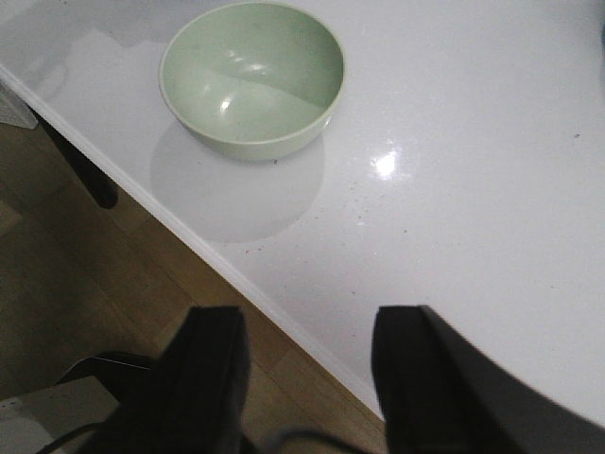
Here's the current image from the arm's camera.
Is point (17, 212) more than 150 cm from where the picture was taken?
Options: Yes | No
No
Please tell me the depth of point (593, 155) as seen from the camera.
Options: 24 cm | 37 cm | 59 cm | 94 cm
37 cm
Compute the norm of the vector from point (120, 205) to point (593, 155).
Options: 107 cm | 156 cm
107 cm
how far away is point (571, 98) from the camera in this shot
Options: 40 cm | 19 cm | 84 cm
40 cm
